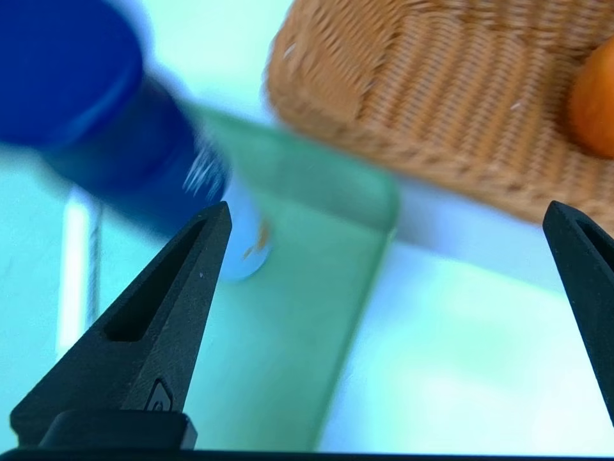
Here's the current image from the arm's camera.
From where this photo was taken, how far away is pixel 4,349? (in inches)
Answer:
10.5 inches.
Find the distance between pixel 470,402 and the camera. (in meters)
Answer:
0.231 meters.
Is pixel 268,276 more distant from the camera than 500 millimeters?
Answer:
No.
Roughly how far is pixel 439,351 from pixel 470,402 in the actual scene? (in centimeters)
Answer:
3.3 centimeters.
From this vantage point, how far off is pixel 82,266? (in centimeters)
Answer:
27.2 centimeters.
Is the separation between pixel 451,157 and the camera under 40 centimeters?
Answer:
Yes.
